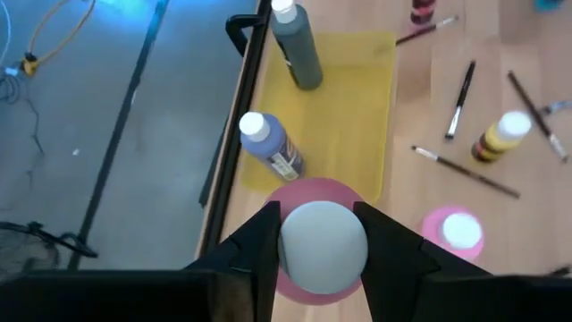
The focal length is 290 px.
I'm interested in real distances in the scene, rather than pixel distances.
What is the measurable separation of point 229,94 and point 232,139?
1.215 meters

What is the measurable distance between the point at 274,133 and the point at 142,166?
4.983 feet

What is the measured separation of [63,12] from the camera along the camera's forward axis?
7.525 feet

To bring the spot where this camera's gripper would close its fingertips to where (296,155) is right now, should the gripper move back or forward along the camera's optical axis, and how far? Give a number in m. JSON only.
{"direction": "forward", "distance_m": 0.275}

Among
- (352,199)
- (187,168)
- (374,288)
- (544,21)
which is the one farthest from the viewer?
(187,168)

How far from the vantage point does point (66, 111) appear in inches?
75.49

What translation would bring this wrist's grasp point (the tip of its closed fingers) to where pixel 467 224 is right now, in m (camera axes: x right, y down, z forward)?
(0.128, 0.028, 0.111)

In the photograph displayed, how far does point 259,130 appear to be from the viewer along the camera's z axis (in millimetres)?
300

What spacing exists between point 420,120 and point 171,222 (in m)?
1.341

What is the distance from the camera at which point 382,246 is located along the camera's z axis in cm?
7.6

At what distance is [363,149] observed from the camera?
43.1 cm

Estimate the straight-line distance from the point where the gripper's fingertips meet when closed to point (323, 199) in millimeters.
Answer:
7

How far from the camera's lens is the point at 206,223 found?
1.446ft

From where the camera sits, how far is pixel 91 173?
5.523 feet

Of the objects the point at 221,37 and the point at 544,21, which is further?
the point at 221,37

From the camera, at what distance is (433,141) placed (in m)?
0.408

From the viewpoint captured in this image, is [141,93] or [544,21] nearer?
[544,21]

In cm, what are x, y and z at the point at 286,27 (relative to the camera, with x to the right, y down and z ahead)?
(-0.3, -17.1, 36.1)

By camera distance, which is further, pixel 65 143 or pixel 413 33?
pixel 65 143

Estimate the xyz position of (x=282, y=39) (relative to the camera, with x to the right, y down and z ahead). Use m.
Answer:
(-0.008, -0.162, 0.377)

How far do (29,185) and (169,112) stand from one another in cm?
101.9

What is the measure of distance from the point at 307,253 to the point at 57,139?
2327 mm

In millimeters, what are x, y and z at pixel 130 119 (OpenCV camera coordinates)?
(-964, -271, 1747)

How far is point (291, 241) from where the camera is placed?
86 mm

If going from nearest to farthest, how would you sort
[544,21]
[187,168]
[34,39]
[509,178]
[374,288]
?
[374,288] → [509,178] → [544,21] → [187,168] → [34,39]

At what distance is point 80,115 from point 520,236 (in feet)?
7.442

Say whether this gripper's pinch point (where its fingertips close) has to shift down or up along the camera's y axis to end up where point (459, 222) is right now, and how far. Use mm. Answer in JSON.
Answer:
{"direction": "down", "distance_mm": 26}
